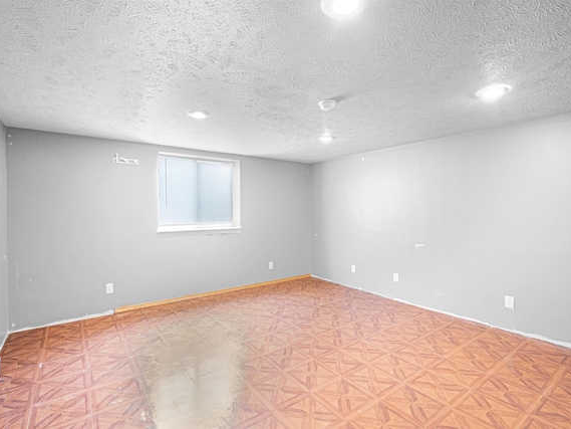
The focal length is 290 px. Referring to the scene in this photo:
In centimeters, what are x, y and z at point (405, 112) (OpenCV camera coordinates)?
(105, -89, 257)

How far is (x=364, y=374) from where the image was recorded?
7.06ft

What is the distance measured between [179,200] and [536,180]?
13.4 feet

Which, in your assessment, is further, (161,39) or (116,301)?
(116,301)

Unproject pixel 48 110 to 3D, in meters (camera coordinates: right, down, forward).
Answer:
(-2.00, -0.88, 2.39)

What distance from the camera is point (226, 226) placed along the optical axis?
14.8 ft

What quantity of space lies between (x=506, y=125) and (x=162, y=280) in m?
4.30

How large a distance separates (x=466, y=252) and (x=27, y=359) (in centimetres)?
434

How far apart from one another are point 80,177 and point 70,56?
81.6 inches

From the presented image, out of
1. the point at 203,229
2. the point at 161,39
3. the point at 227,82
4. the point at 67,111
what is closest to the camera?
the point at 161,39

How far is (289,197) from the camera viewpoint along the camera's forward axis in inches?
199

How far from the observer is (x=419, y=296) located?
3.74 metres

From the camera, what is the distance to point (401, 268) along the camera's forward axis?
12.9 feet

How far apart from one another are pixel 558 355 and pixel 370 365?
1621 millimetres

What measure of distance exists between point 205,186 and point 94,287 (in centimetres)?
193

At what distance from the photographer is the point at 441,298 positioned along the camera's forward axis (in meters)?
3.53

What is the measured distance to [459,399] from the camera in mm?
1882

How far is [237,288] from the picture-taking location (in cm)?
444

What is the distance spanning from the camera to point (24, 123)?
2.73 metres

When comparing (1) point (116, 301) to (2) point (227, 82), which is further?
(1) point (116, 301)

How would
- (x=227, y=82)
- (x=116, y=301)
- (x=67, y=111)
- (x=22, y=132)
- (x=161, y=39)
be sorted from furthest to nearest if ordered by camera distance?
(x=116, y=301) > (x=22, y=132) > (x=67, y=111) > (x=227, y=82) > (x=161, y=39)

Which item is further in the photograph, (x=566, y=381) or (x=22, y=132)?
(x=22, y=132)

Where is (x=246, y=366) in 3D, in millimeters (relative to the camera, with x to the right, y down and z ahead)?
(-309, 1186, 2265)
